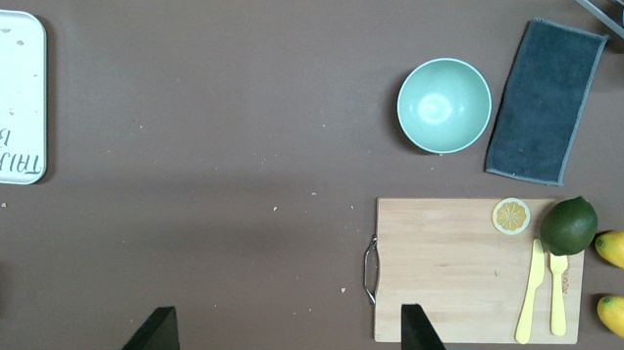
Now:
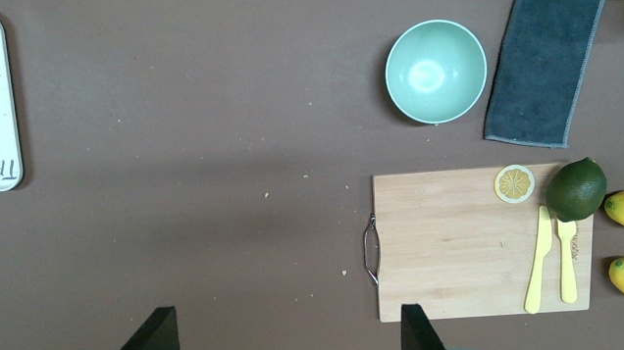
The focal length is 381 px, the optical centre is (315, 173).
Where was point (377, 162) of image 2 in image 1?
[382, 185]
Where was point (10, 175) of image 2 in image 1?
[33, 170]
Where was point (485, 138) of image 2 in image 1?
[485, 171]
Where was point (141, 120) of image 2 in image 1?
[163, 128]
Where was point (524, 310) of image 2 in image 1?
[514, 340]
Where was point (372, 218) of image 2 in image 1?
[374, 238]
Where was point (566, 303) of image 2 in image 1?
[555, 336]
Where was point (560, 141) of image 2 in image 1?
[556, 179]
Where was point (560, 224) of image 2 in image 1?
[553, 257]
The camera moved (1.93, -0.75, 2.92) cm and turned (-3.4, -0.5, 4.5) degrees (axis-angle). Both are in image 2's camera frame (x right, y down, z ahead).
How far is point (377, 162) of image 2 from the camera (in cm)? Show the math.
Match in image 1: (382, 185)
Lens distortion: small
With the camera's turn undone = (382, 185) rotated by (3.4, 0.5, -4.5) degrees = (385, 157)
Disparity in x = 385 - 377 = 8 px, too small to triangulate
Depth by eye ≈ 57.0 cm
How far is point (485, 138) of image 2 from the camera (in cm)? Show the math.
Match in image 1: (485, 171)
Lens distortion: small
With the camera's turn undone = (485, 171) rotated by (3.4, 0.5, -4.5) degrees = (488, 135)
Disparity in x = 488 - 485 = 3 px, too small to triangulate
Depth by eye ≈ 56.2 cm
